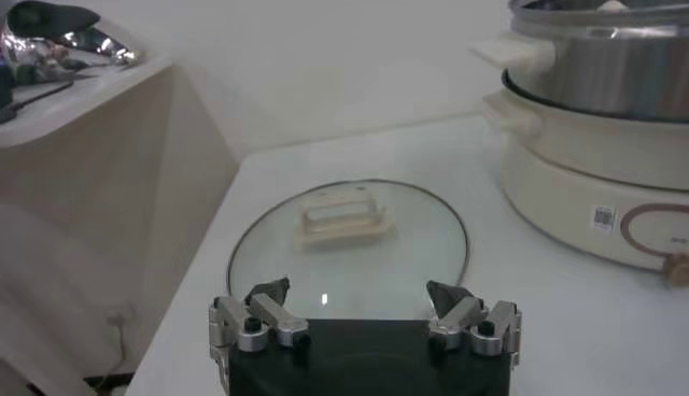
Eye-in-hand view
Of the spot at x=277, y=243 and the spot at x=137, y=154, the shallower in depth is the spot at x=277, y=243.
The range from the camera to the spot at x=439, y=130 is 638 mm.
The straight-line distance between the spot at x=277, y=243 and the spot at x=662, y=381 is 376 mm.
The photo places the spot at x=361, y=170 at a depth of 569 mm.
From the look of it, the spot at x=662, y=381 is 250 mm from the camera.
Taking depth into account, the spot at x=234, y=249 and the spot at x=439, y=130 are 408 mm apart.
The spot at x=234, y=249 has a depth from the camera of 452 mm.
